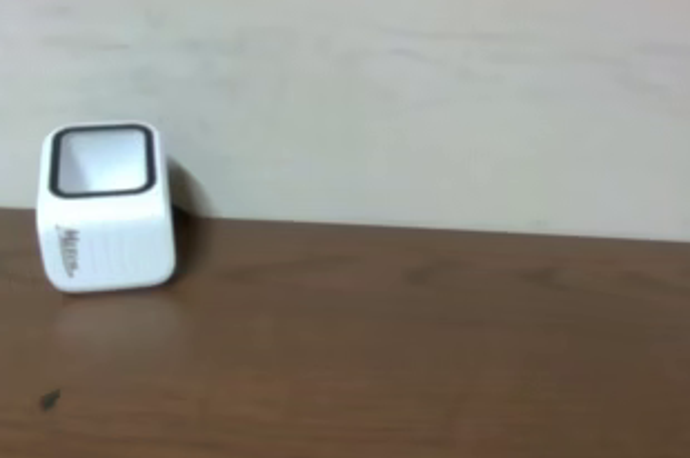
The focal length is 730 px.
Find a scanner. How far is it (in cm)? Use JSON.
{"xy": [110, 205], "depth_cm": 46.6}
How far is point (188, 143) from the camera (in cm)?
57.5
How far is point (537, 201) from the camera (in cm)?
57.4
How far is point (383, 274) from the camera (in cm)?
52.7
